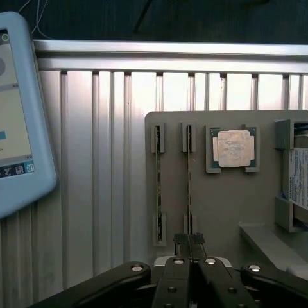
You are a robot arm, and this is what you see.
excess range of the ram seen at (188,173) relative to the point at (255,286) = 8.4 inches
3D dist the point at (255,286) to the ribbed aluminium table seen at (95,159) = 10.3 inches
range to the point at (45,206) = 13.0 inches
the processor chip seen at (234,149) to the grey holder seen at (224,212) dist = 3.2 inches
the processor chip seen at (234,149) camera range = 11.6 inches
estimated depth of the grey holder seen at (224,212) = 12.2 inches
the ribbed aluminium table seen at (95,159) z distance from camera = 12.8 inches
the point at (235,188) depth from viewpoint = 12.1 inches
